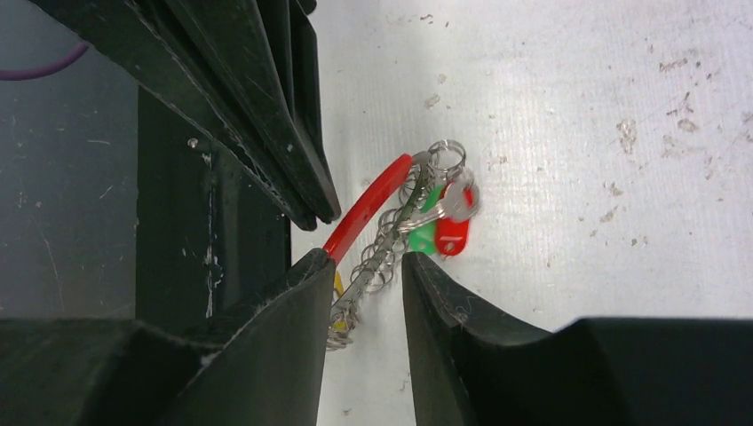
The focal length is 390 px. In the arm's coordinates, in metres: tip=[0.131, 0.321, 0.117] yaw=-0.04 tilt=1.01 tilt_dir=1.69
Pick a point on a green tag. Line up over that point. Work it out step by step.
Green tag: pixel (422, 234)
Spot straight below the gripper: (411, 258)
Error right in the image ≈ 0.008 m
Error up in the image ≈ 0.015 m
Image right, in the arm's axes = (cos(yaw), sin(yaw)) = (cos(-0.04), sin(-0.04)) = (0.999, -0.040)
Image up, in the arm's axes = (-sin(yaw), cos(yaw)) = (0.040, 0.999)
Move = error right * image right + error up * image up = 0.008 * (0.999, -0.040) + 0.015 * (0.040, 0.999) = (0.009, 0.015) m
Goal = tip + move = (0.131, 0.321) + (0.009, 0.015) = (0.140, 0.336) m
Distance to move = sqrt(0.009^2 + 0.015^2) = 0.017 m
Already lined up (within 0.02 m)? 0.017 < 0.02, so yes
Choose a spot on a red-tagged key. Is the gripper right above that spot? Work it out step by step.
Red-tagged key: pixel (450, 235)
Spot straight below the gripper: (411, 258)
Error right in the image ≈ 0.026 m
Error up in the image ≈ 0.015 m
Image right, in the arm's axes = (cos(yaw), sin(yaw)) = (cos(-0.04), sin(-0.04)) = (0.999, -0.040)
Image up, in the arm's axes = (-sin(yaw), cos(yaw)) = (0.040, 0.999)
Move = error right * image right + error up * image up = 0.026 * (0.999, -0.040) + 0.015 * (0.040, 0.999) = (0.027, 0.014) m
Goal = tip + move = (0.131, 0.321) + (0.027, 0.014) = (0.158, 0.335) m
Distance to move = sqrt(0.027^2 + 0.014^2) = 0.030 m
Lined up (within 0.02 m)? 0.030 >= 0.02, so no
